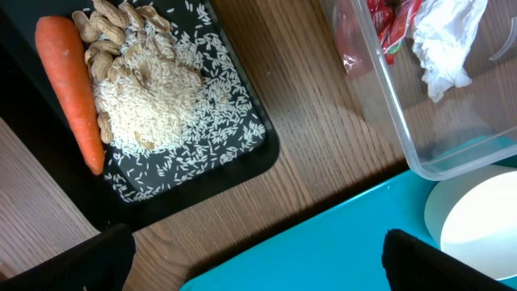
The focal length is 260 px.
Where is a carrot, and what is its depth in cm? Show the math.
Position in the image: (60, 48)
Edges: (49, 16), (101, 172)
Size in pixels = sqrt((101 - 49)^2 + (172 - 16)^2) = 164 px
Physical size ≈ 13.3 cm
Distance from the camera = focal length * physical size / size in pixels = 260 * 13.3 / 164 = 21.1 cm
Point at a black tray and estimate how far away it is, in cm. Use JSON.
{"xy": [31, 112], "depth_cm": 22.4}
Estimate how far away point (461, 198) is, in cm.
23.1
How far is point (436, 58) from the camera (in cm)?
22.5
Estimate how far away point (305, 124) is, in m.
0.26
